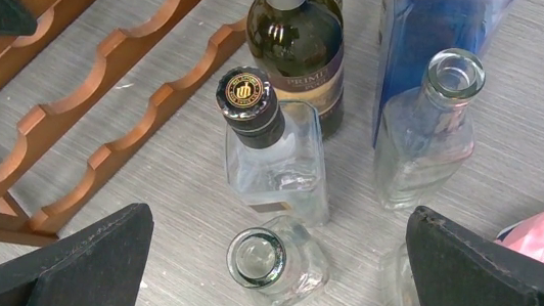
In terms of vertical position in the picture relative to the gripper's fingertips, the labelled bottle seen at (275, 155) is further up.
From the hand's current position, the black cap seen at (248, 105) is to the left.
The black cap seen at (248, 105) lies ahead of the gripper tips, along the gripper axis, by 74 mm.
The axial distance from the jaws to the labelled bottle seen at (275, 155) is 96 mm.
